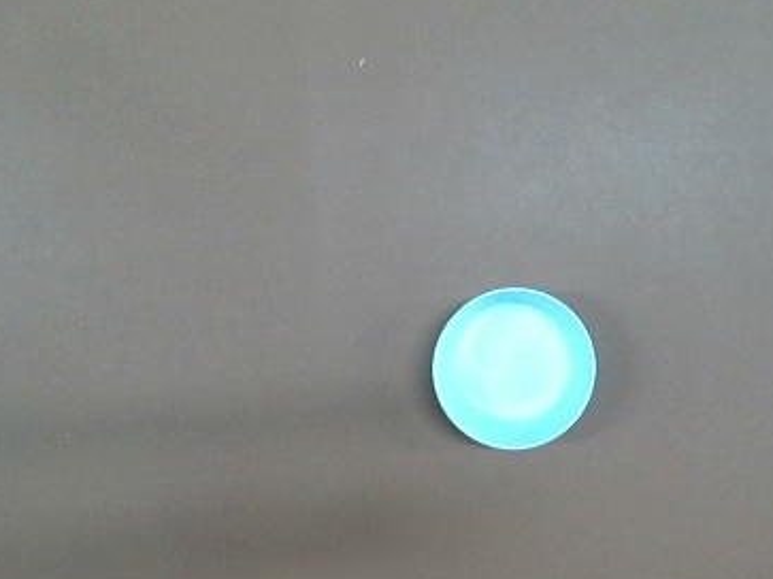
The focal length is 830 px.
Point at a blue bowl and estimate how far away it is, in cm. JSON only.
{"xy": [514, 365], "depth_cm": 63.3}
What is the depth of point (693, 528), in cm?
66.8
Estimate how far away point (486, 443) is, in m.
0.657
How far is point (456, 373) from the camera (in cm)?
62.5
